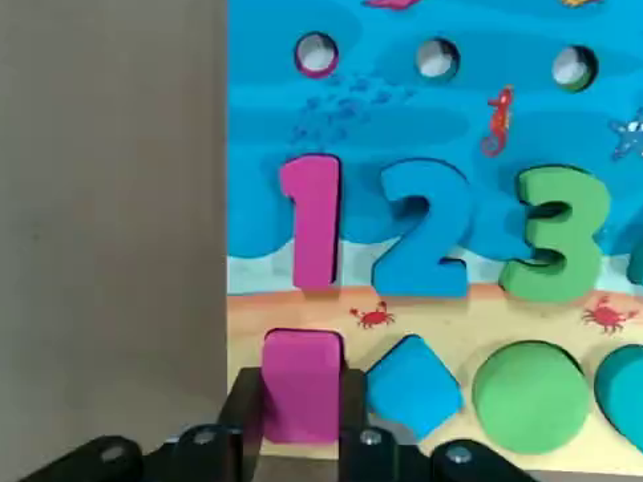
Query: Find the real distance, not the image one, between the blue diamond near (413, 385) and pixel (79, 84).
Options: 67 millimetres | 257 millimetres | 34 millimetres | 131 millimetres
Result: 131 millimetres
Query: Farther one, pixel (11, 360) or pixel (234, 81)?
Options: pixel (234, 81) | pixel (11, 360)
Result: pixel (11, 360)
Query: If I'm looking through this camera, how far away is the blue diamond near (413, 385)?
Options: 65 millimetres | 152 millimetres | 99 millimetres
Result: 152 millimetres
